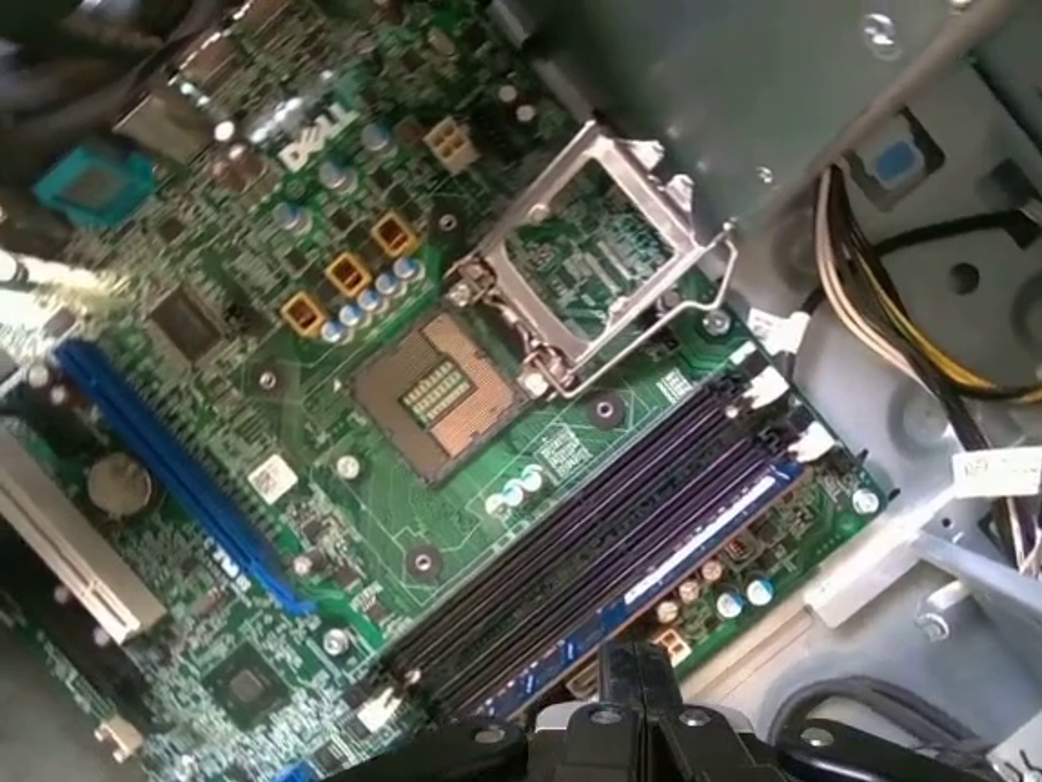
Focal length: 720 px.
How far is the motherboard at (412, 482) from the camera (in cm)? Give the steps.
Real size ≈ 20.7 cm
Edge pixels: (126, 161), (590, 683)
Size in pixels = √((590 - 126)² + (683 - 161)²) = 698 px
Depth = focal length × real size / size in pixels = 720 × 20.7 / 698 = 21.4 cm
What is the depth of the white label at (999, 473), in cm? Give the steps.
Real size ≈ 1.3 cm
Edge pixels: (997, 448), (1001, 495)
Size in pixels = √((1001 - 997)² + (495 - 448)²) = 47 px
Depth = focal length × real size / size in pixels = 720 × 1.3 / 47 = 19.9 cm
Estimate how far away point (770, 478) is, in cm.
20.1
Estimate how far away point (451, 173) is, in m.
0.215
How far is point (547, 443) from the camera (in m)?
0.223
